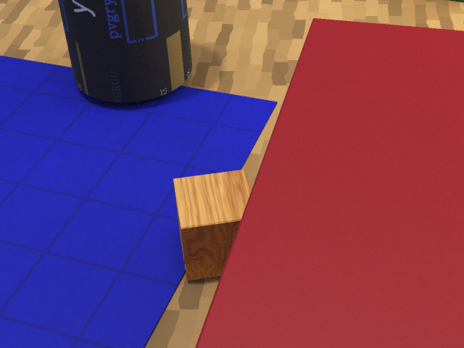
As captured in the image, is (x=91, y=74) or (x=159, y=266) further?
(x=91, y=74)

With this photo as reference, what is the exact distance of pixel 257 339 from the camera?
19.1cm

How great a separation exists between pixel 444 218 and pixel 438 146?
0.118ft

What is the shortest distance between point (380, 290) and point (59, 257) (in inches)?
7.62

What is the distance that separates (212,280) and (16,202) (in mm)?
119

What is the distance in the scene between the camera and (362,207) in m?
0.228

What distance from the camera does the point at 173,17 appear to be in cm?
42.2

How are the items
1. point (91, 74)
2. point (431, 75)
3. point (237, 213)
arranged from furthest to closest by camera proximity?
point (91, 74)
point (237, 213)
point (431, 75)

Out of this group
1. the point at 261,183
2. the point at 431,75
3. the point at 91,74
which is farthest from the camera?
the point at 91,74

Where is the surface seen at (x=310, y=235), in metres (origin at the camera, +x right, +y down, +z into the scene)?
(0.024, 0.019, 0.220)

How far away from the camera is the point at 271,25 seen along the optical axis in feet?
1.711

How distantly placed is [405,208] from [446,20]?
327 millimetres

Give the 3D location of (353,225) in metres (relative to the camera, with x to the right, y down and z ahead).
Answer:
(0.037, 0.016, 0.222)

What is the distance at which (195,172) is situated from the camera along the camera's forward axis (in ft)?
1.300

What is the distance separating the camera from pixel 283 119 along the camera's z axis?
0.266 m

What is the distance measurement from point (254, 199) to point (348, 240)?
34mm

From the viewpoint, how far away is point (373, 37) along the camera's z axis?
12.16 inches

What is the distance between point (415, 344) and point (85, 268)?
0.639ft

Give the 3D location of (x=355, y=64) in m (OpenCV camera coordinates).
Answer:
(0.049, -0.044, 0.293)

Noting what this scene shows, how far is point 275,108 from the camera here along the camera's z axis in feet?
1.449

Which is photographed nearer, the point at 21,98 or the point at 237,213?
the point at 237,213

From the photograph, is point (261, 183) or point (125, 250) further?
point (125, 250)

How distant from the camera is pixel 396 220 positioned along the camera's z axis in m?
0.223
